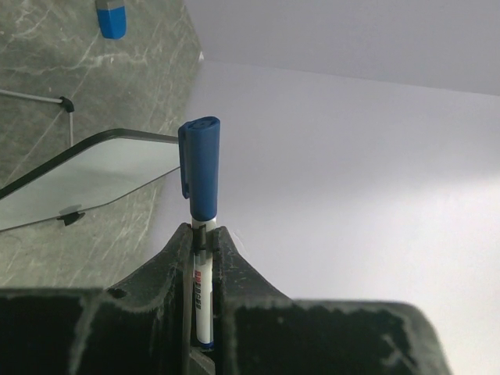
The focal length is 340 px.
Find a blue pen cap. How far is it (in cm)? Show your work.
Pixel: (200, 130)
Edges: (180, 168), (218, 168)
Size in pixels = 218 − 180 = 38 px
Real size ≈ 1.3 cm
Distance from the camera = focal length × real size ÷ size in pixels = 340 × 1.3 ÷ 38 = 11.6 cm
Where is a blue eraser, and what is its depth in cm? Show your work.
Pixel: (116, 19)
Edges: (98, 19), (125, 19)
Size in pixels = 125 − 98 = 27 px
Real size ≈ 3.8 cm
Distance from the camera = focal length × real size ÷ size in pixels = 340 × 3.8 ÷ 27 = 47.9 cm
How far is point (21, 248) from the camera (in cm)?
41.9
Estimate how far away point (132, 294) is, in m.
0.073
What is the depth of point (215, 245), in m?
0.119
